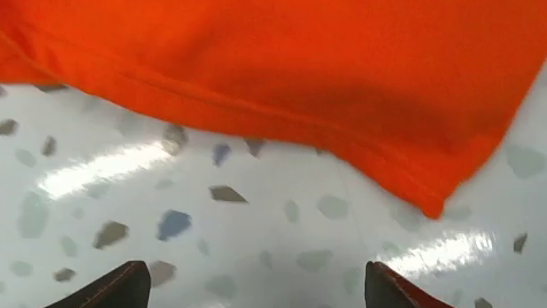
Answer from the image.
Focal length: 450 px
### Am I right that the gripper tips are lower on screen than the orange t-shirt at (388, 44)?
Yes.

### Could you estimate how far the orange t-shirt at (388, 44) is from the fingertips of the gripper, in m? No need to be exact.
Around 0.10 meters, I'd say.

